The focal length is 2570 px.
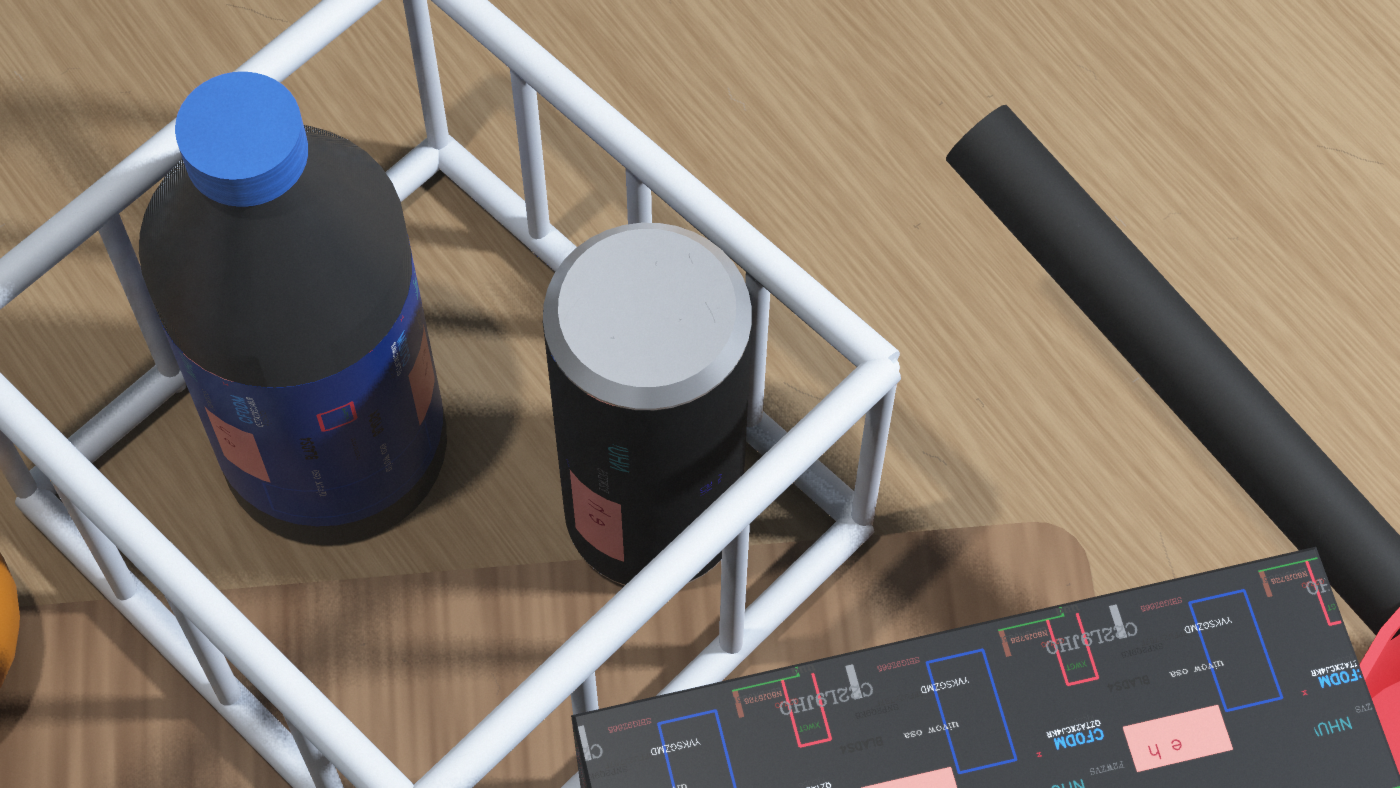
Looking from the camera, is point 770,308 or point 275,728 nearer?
point 275,728

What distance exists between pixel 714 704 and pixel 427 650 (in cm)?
24.7

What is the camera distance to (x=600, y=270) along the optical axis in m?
0.651

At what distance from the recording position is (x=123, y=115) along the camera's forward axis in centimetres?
82.8

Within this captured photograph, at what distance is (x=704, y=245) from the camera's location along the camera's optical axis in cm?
65.5

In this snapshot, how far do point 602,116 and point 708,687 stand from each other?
0.221 metres

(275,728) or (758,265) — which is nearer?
(758,265)

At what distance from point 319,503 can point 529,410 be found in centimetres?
8.0

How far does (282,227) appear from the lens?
629 mm

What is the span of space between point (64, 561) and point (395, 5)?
21.6cm

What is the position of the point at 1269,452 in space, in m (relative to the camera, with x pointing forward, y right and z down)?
(0.666, 0.148, 0.015)

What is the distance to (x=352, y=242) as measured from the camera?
64.4 cm

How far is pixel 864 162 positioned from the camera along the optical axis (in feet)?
2.696

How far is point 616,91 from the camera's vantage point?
0.833 m

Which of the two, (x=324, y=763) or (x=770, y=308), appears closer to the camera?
(x=324, y=763)

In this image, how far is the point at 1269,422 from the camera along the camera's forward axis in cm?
66.7

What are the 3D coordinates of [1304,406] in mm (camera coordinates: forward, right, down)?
(785, 185, 4)

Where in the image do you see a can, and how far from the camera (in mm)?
(646, 388), 638 mm
